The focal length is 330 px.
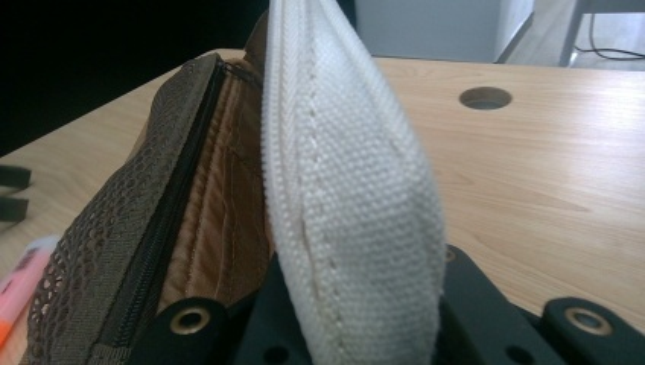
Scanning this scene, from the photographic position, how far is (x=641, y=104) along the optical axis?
282 millimetres

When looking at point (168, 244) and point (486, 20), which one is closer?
point (168, 244)

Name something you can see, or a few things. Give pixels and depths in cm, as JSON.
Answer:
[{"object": "highlighter", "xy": [23, 280], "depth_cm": 24.5}]

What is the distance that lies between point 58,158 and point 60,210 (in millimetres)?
137

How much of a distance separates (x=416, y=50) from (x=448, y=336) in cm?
192.3

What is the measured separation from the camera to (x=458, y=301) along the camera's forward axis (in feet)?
0.203

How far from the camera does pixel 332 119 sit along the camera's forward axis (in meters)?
0.067

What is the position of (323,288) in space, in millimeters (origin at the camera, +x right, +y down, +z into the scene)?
(0, 19, 58)

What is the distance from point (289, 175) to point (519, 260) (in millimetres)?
185

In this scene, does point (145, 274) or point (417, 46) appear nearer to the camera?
point (145, 274)

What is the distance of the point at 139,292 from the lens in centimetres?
8.4

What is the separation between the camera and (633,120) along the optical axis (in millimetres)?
269

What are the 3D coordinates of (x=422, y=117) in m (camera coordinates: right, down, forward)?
(0.101, -0.065, 0.333)

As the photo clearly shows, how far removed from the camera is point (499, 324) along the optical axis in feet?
0.183

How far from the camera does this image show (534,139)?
0.902 feet

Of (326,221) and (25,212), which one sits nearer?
(326,221)

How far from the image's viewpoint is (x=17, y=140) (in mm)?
563

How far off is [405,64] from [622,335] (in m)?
0.432
